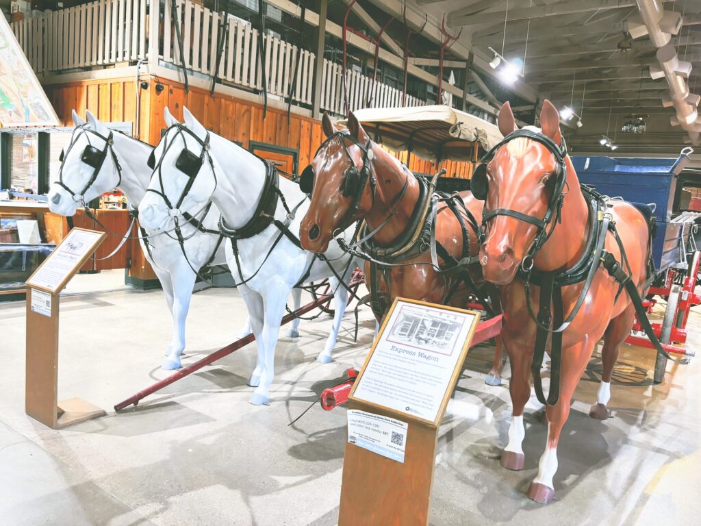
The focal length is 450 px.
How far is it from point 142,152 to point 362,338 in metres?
3.16

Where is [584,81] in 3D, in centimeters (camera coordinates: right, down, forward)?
(811, -628, 1565)

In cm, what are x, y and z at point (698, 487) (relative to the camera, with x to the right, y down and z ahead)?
(207, 133, 269)

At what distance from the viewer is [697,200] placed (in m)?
7.01

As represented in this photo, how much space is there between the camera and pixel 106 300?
6.35 m

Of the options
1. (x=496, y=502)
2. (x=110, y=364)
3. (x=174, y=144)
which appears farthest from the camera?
(x=110, y=364)

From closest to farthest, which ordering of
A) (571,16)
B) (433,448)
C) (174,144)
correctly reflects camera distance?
(433,448) → (174,144) → (571,16)

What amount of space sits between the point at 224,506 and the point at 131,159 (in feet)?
10.1

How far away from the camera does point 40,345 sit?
9.55 ft

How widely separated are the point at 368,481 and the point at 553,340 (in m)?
1.25

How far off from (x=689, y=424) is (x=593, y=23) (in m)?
10.5

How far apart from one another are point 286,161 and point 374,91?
3.36 metres

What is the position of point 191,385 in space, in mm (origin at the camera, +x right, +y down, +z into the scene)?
(-1336, 1026, 3789)

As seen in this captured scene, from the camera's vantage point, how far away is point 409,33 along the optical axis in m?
10.8

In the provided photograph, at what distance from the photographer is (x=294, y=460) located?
2723 millimetres

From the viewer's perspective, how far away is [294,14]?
27.9 feet

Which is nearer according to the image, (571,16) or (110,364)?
(110,364)

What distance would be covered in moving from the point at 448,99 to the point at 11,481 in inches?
492

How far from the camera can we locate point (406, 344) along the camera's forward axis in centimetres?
143

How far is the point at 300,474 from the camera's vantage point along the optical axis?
8.47ft

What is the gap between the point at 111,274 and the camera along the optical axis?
27.7 feet

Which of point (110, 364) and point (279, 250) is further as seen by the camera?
point (110, 364)

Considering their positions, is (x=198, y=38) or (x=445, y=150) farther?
(x=198, y=38)
